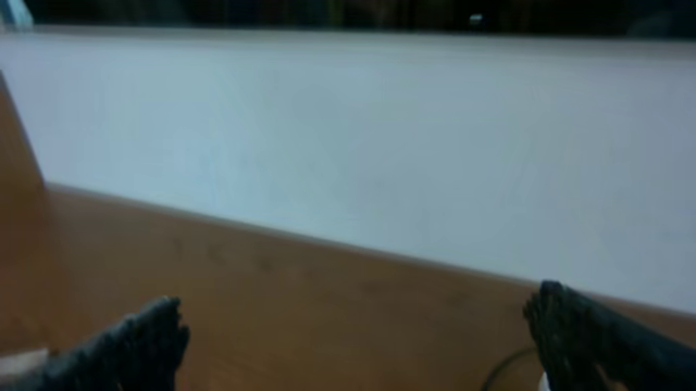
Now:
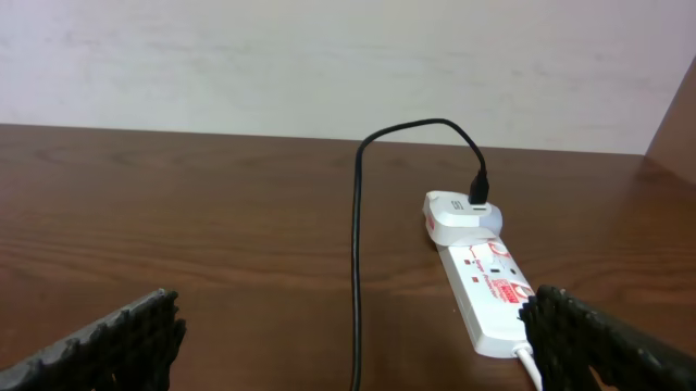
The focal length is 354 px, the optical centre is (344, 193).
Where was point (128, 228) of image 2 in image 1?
[274, 351]
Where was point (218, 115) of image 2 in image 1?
[349, 230]
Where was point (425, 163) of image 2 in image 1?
hidden
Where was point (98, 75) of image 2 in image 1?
[262, 188]
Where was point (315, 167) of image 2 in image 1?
[432, 304]
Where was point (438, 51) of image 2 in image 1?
[573, 204]
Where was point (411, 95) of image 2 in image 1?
[538, 239]
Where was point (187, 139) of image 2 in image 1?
[321, 247]
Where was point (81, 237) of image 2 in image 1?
[240, 353]
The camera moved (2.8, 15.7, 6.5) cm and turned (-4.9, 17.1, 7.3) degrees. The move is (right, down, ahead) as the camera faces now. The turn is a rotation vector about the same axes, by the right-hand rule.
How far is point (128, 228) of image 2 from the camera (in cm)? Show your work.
Same point in image 1: (274, 351)
Lens distortion: small
Corrected for the turn = (274, 351) rotated by (4.9, -17.1, -7.3) degrees = (180, 345)
Disparity in y = 345 − 228 = 117 px
Pixels from centre = 345 − 193 = 152 px
Depth = (focal length × move down − pixels from centre × move ahead) ÷ disparity = (354 × 15.7 − 152 × 6.5) ÷ 117 = (5557.8 − 988) ÷ 117 = 4569.8 ÷ 117 = 39.1 cm
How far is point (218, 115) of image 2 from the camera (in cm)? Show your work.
Same point in image 1: (349, 230)
Lens distortion: small
Corrected for the turn = (349, 230) rotated by (4.9, -17.1, -7.3) degrees = (244, 206)
Disparity in y = 206 − 115 = 91 px
Pixels from centre = 206 − 193 = 13 px
Depth = (focal length × move down − pixels from centre × move ahead) ÷ disparity = (354 × 15.7 − 13 × 6.5) ÷ 91 = (5557.8 − 84.5) ÷ 91 = 5473.3 ÷ 91 = 60.1 cm
